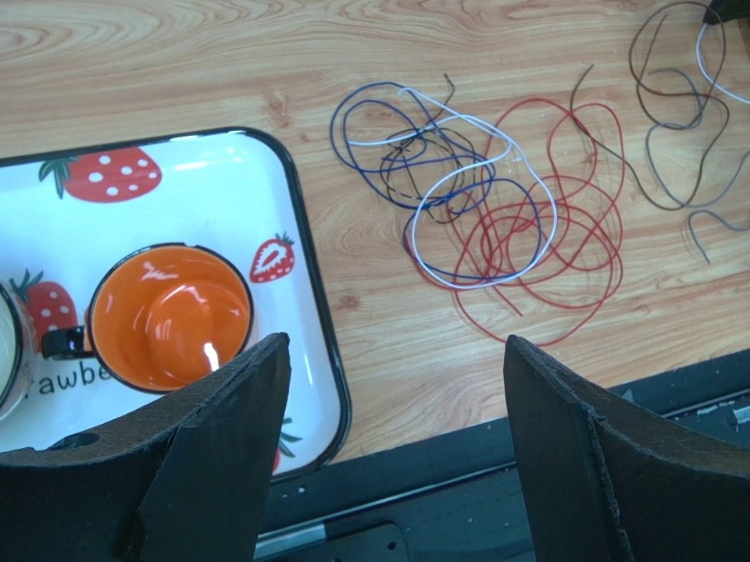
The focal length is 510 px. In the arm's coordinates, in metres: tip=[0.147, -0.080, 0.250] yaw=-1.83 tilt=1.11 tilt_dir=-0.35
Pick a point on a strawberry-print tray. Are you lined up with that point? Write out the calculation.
Strawberry-print tray: at (46, 215)
Going straight down, the gripper lands at: (340, 381)
Offset right in the image ~ -0.217 m
Offset up in the image ~ 0.114 m
Image right, in the arm's axes = (cos(yaw), sin(yaw)) = (cos(-1.83), sin(-1.83)) = (-0.256, -0.967)
Image up, in the arm's axes = (-sin(yaw), cos(yaw)) = (0.967, -0.256)
Move = offset right * image right + offset up * image up = -0.217 * (-0.256, -0.967) + 0.114 * (0.967, -0.256) = (0.166, 0.181) m
New position = tip + move = (0.147, -0.080) + (0.166, 0.181) = (0.313, 0.101) m
Length of the move = sqrt(0.166**2 + 0.181**2) = 0.246 m
Lined up (within 0.02 m)? 0.246 >= 0.02, so no
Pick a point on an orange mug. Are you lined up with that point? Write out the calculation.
Orange mug: at (168, 329)
Going straight down, the gripper lands at: (340, 381)
Offset right in the image ~ -0.122 m
Offset up in the image ~ 0.034 m
Image right, in the arm's axes = (cos(yaw), sin(yaw)) = (cos(-1.83), sin(-1.83)) = (-0.256, -0.967)
Image up, in the arm's axes = (-sin(yaw), cos(yaw)) = (0.967, -0.256)
Move = offset right * image right + offset up * image up = -0.122 * (-0.256, -0.967) + 0.034 * (0.967, -0.256) = (0.064, 0.109) m
New position = tip + move = (0.147, -0.080) + (0.064, 0.109) = (0.211, 0.029) m
Length of the move = sqrt(0.064**2 + 0.109**2) = 0.126 m
Lined up (within 0.02 m)? 0.126 >= 0.02, so no
